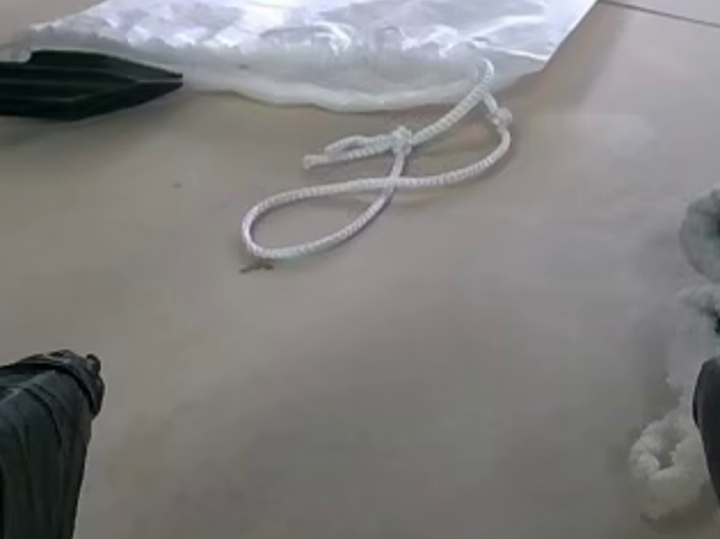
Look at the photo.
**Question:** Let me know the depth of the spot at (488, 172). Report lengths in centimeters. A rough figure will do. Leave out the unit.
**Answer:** 26

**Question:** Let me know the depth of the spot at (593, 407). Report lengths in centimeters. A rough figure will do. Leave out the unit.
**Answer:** 18

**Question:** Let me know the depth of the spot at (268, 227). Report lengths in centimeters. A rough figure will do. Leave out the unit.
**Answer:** 24

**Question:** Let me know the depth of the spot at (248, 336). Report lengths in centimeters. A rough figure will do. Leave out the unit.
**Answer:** 20

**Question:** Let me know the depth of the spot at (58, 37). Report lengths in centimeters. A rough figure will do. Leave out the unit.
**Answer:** 32

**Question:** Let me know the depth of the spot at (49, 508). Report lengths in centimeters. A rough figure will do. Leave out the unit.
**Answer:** 8

